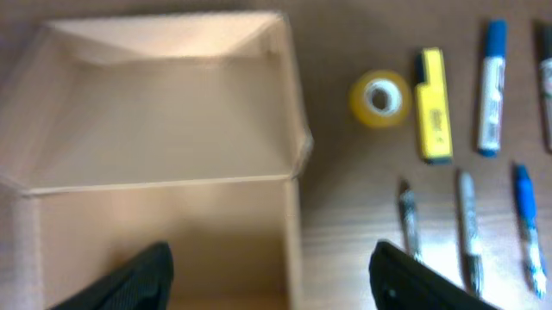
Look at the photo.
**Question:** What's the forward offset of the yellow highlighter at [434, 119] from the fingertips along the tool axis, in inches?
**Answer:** 7.9 inches.

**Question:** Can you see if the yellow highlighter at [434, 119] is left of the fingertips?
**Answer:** No.

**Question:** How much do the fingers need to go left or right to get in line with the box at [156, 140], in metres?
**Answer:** Left 0.092 metres.

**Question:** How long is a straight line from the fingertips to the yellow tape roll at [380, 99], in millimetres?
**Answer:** 249 millimetres.

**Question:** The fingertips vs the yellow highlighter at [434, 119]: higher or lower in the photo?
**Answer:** Lower.

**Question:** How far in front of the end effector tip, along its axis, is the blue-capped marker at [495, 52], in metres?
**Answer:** 0.232 metres.

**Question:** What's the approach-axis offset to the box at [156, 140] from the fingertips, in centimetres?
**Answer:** 12.7 centimetres.

